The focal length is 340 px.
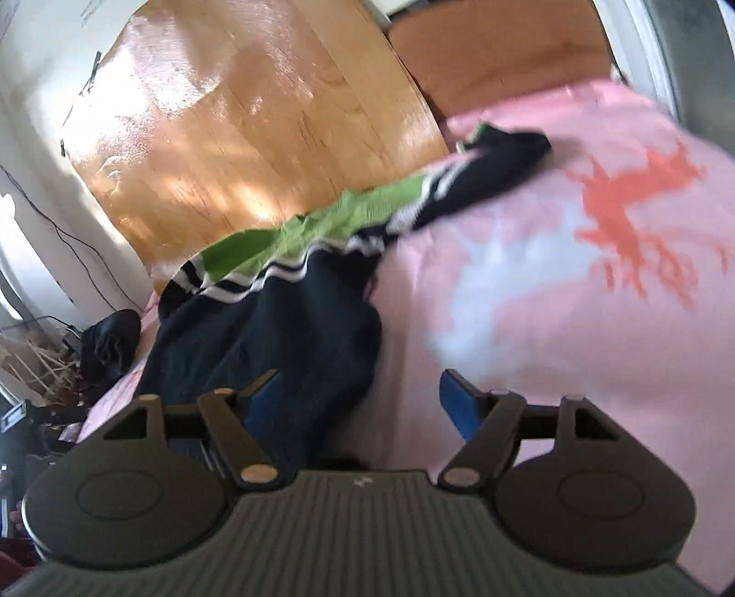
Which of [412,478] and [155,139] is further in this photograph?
[155,139]

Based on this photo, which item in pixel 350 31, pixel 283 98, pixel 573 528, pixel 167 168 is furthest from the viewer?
pixel 167 168

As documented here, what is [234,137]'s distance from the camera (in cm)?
49.7

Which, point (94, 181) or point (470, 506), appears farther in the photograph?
point (94, 181)

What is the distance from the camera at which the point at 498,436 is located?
0.07m

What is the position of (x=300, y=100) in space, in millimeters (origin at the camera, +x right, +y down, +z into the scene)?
(-105, -314, 425)

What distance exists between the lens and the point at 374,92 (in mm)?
390

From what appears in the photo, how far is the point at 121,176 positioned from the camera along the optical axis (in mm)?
616

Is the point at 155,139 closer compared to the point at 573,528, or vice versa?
the point at 573,528

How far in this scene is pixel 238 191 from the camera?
0.58m

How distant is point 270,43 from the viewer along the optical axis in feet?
1.19

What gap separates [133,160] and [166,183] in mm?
115

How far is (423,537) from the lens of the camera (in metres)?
0.04

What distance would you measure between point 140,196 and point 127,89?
0.28 m

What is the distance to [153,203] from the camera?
662mm

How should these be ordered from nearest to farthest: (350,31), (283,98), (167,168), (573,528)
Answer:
(573,528), (350,31), (283,98), (167,168)

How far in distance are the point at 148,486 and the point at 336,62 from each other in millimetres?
492

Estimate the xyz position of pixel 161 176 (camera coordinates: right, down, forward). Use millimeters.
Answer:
(-457, -298, 598)

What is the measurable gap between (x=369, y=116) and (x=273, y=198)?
0.24 meters

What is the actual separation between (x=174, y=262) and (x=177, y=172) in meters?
0.29

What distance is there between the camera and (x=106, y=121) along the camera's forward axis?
0.50 metres

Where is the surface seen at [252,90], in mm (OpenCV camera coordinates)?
(-186, -347, 426)
